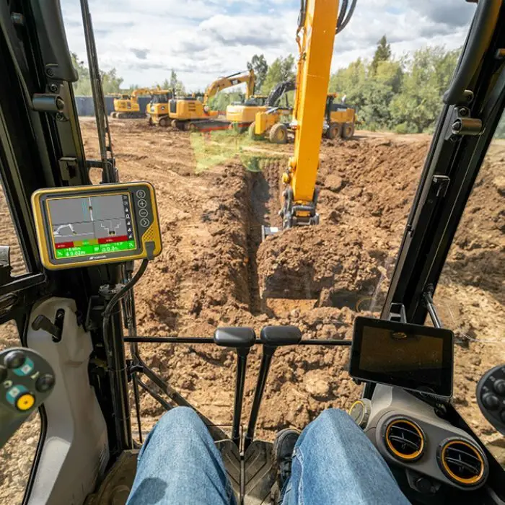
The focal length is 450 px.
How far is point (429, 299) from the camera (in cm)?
130.9
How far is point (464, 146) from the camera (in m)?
1.131
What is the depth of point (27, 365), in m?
0.767
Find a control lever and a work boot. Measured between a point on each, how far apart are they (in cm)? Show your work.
Control lever: at (270, 348), depth: about 114.2 cm
Work boot: at (284, 454), depth: about 122.4 cm
Difference across the image: about 30.9 cm
Depth difference = 122.4 - 114.2 = 8.2 cm
Straight-line distance = sqrt(difference across the image^2 + depth difference^2) = sqrt(30.9^2 + 8.2^2) = 32.0 cm
